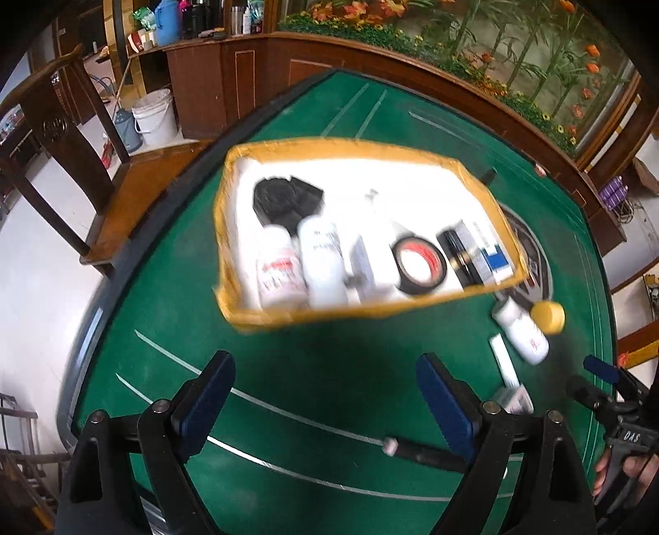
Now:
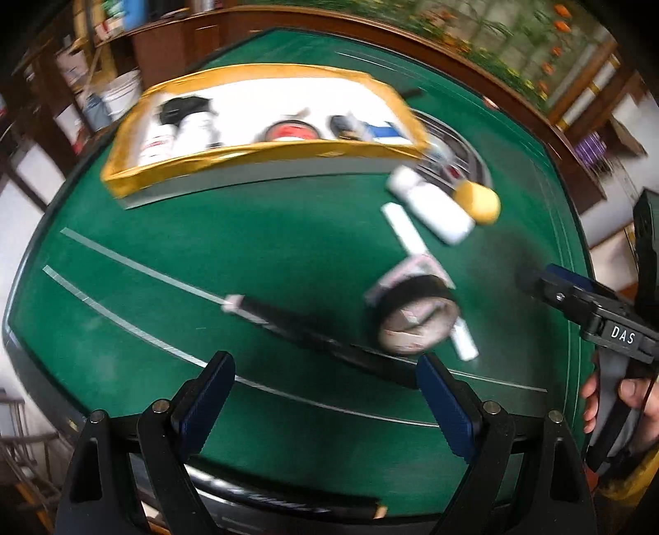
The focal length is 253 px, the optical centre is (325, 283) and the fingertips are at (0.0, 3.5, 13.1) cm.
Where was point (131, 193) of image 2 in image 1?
[255, 331]
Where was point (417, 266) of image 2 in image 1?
[517, 400]
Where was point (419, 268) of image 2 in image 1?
[518, 403]
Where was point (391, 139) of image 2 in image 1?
[501, 271]
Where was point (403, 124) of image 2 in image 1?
[505, 246]
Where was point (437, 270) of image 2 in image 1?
[527, 399]
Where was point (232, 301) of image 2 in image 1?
[392, 446]
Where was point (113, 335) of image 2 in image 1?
[252, 473]
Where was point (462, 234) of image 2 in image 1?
[542, 357]
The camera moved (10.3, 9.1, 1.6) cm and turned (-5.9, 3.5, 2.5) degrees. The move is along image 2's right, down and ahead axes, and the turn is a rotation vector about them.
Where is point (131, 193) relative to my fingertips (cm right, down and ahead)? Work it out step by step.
Match in image 1: (255, 331)
Lens distortion: too large to triangulate
Estimated depth: about 15.2 cm
Right of the camera: about -15.9 cm
Down from the camera: about -7.4 cm
Offset = (right, down, depth) - fingertips = (-15.9, -7.4, 15.2) - (0.0, 3.5, 13.1) = (-15.9, -10.9, 2.1) cm
Is that point where the fingertips would close? no
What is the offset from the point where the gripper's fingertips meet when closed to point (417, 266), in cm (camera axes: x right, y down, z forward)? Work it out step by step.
Match in image 1: (517, 400)
Lens distortion: too large to triangulate
Estimated depth: about 15.6 cm
Right of the camera: about 5.9 cm
Down from the camera: about -1.1 cm
Offset = (right, down, depth) - fingertips = (5.9, -1.1, 15.6) - (0.0, 3.5, 13.1) = (5.9, -4.6, 2.5) cm
Is that point where the fingertips would close? no
